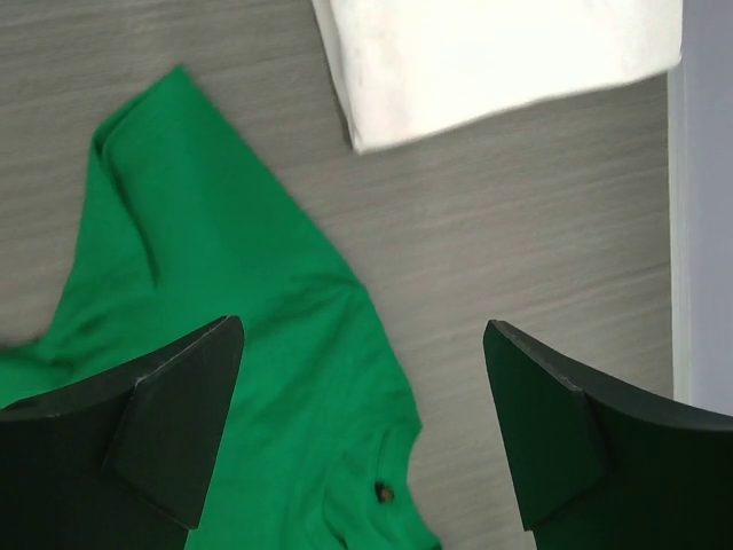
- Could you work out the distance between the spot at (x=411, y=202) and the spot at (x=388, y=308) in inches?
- 3.2 inches
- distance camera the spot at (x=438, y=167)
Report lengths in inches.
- 12.9 inches
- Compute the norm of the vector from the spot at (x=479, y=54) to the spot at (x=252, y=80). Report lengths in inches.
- 6.0 inches
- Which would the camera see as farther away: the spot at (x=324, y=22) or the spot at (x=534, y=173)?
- the spot at (x=534, y=173)
